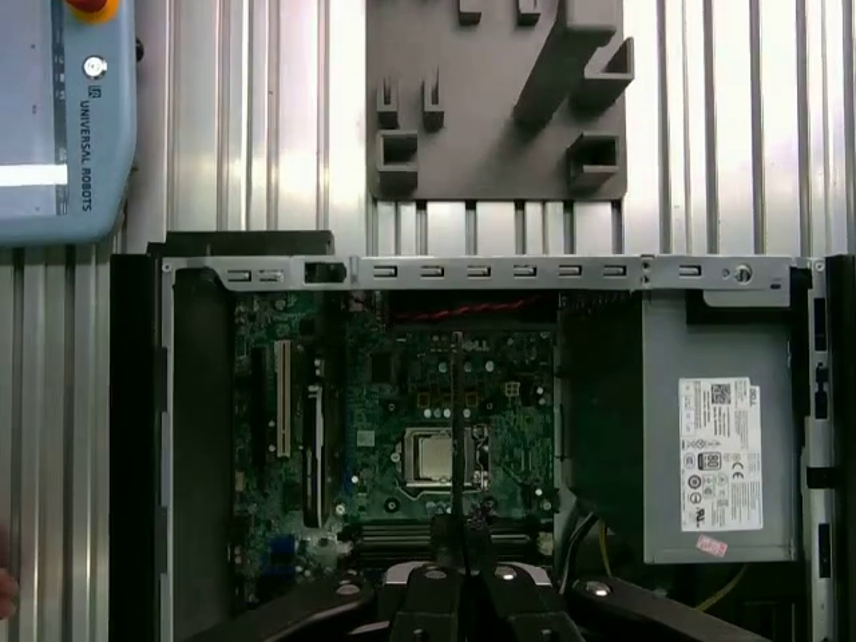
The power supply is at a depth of 0.268 metres.
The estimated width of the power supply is 0.144 metres.
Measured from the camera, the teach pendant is 0.381 metres away.
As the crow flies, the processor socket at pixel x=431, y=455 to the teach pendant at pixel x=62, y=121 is 0.365 metres.
